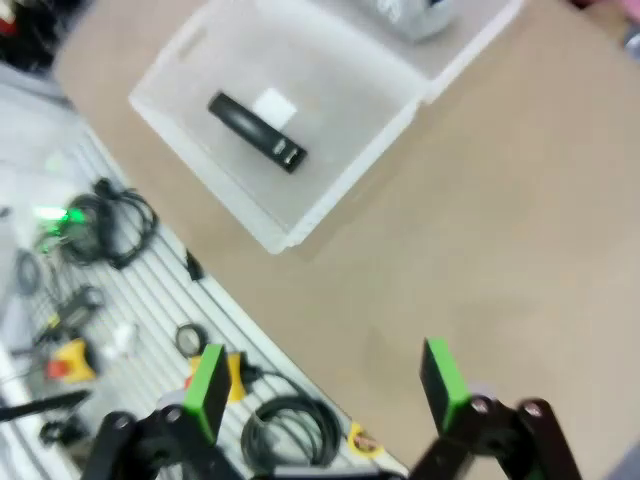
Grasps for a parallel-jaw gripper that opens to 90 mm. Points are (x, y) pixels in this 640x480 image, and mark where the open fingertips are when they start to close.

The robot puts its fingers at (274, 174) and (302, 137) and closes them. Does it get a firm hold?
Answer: No

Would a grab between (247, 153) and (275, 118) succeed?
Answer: Yes

